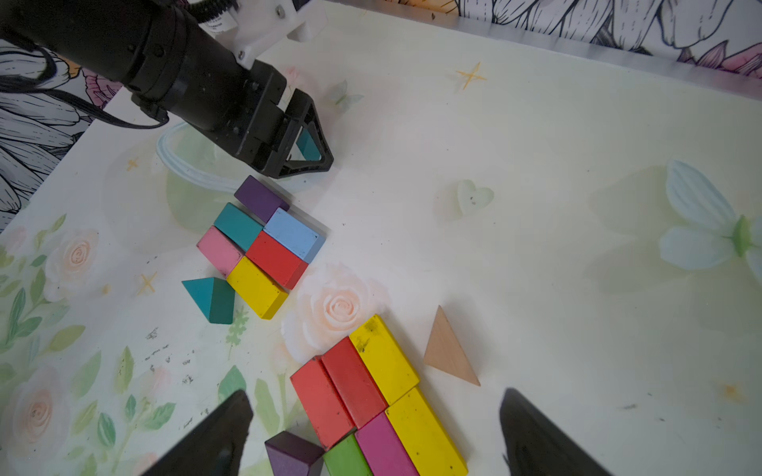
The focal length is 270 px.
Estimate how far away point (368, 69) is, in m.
0.322
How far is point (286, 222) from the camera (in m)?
0.270
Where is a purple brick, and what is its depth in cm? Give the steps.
Position in the image: (260, 197)
Edge pixels: (252, 213), (271, 189)
Size in pixels = sqrt((271 - 252)^2 + (213 - 189)^2) = 31 px
Actual size: about 3.1 cm
Depth = focal length * actual size / size in pixels = 270 * 3.1 / 31 = 27.0 cm
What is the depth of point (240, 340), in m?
0.263
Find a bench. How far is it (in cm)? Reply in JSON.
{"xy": [535, 206], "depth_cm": 23.3}
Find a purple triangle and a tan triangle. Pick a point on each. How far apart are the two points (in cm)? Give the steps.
Purple triangle: pixel (292, 453), depth: about 19.9 cm
Tan triangle: pixel (448, 355), depth: about 19.1 cm
Difference across the image: about 13.5 cm
Depth difference = 19.9 - 19.1 = 0.8 cm
Straight-line distance = sqrt(difference across the image^2 + depth difference^2) = sqrt(13.5^2 + 0.8^2) = 13.5 cm
